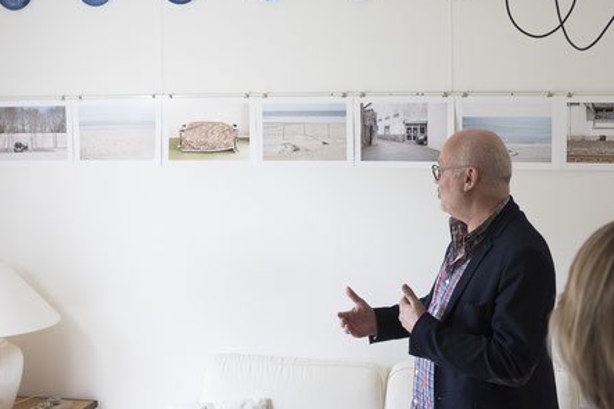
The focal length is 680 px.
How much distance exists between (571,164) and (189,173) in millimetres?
1723

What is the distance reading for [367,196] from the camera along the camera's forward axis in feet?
10.00

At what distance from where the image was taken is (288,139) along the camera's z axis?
309cm

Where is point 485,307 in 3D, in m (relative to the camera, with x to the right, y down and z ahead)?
(0.48, 0.28, 1.81)

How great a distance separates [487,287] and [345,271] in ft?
4.26

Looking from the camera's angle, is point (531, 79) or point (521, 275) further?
point (531, 79)

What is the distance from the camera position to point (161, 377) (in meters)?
3.24

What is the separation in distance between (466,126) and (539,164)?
36cm

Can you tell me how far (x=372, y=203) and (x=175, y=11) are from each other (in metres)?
1.27

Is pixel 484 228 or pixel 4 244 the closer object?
pixel 484 228

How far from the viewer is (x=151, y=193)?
322 cm

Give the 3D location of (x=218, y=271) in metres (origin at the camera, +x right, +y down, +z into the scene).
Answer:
(-0.41, 0.31, 3.17)

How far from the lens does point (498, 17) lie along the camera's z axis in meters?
2.92

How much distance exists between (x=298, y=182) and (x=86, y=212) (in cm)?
104

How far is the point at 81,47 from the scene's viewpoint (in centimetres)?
327

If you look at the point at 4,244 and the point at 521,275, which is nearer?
the point at 521,275

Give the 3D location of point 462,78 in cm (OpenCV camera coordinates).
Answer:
(69, -56, 297)

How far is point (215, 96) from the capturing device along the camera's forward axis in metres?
3.15

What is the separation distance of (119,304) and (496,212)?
1.99m

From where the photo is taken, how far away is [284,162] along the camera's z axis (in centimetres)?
310

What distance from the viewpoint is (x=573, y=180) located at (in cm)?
290
